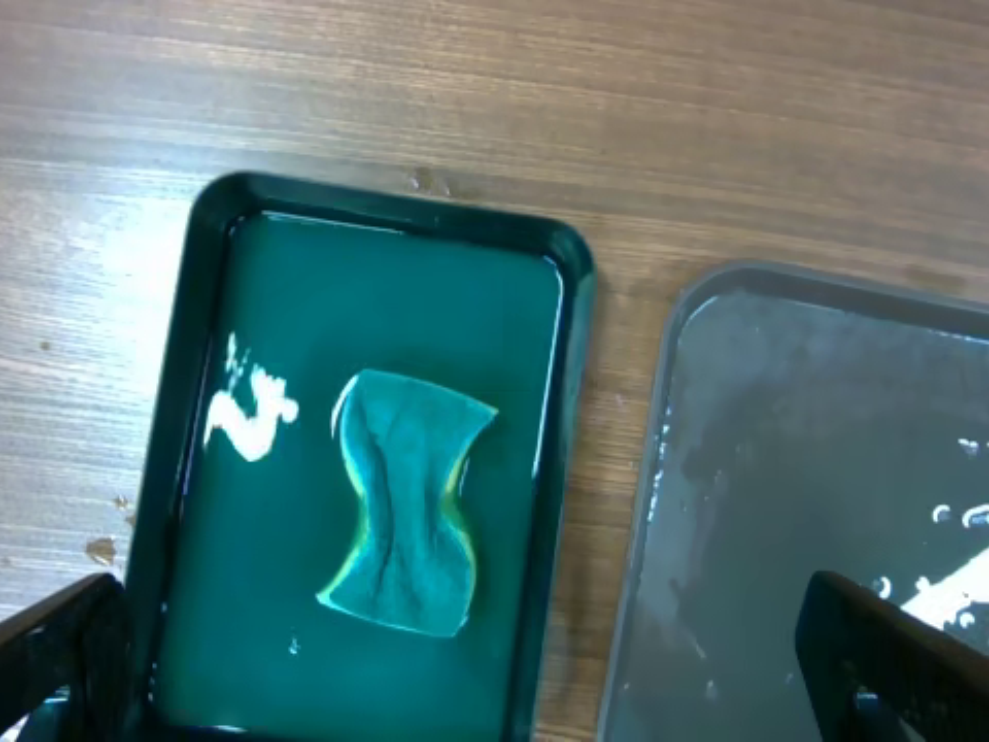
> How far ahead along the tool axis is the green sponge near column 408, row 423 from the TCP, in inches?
7.7 inches
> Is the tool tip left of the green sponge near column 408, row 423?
no
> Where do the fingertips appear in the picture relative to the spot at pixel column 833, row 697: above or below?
above
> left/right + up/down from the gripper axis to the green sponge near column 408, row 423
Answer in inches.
1.1 inches to the left, then 3.3 inches down
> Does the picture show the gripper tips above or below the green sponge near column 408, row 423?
below
